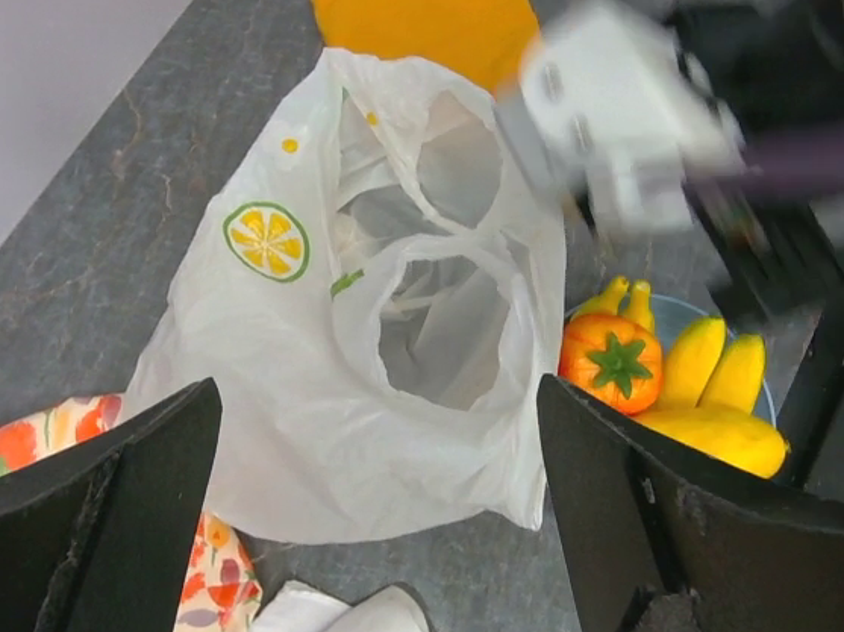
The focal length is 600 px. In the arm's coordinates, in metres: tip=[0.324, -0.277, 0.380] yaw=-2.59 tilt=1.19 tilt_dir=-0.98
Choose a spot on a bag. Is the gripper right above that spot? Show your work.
Bag: at (411, 422)
Going straight down, the gripper lands at: (417, 450)
Offset right in the picture: about -0.002 m
Offset up in the picture: about 0.015 m
Picture right, in the arm's axes = (cos(yaw), sin(yaw)) = (cos(-2.59), sin(-2.59)) = (-0.852, -0.524)
Picture up, in the arm's axes = (-sin(yaw), cos(yaw)) = (0.524, -0.852)
Move = offset right * picture right + offset up * picture up = -0.002 * (-0.852, -0.524) + 0.015 * (0.524, -0.852) = (0.010, -0.012) m
Goal = tip + move = (0.324, -0.277) + (0.010, -0.012) = (0.334, -0.289) m
Distance to move = sqrt(0.010^2 + (-0.012)^2) = 0.016 m
Lined up (within 0.02 m)? 0.016 < 0.02, so yes
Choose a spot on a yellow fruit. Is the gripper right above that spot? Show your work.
Yellow fruit: at (734, 384)
Going straight down, the gripper lands at: (417, 450)
Offset right in the picture: about 0.225 m
Offset up in the picture: about 0.055 m
Picture right, in the arm's axes = (cos(yaw), sin(yaw)) = (cos(-2.59), sin(-2.59)) = (-0.852, -0.524)
Picture up, in the arm's axes = (-sin(yaw), cos(yaw)) = (0.524, -0.852)
Move = offset right * picture right + offset up * picture up = 0.225 * (-0.852, -0.524) + 0.055 * (0.524, -0.852) = (-0.163, -0.165) m
Goal = tip + move = (0.324, -0.277) + (-0.163, -0.165) = (0.161, -0.442) m
Distance to move = sqrt((-0.163)^2 + (-0.165)^2) = 0.232 m
Lined up (within 0.02 m)? 0.232 >= 0.02, so no
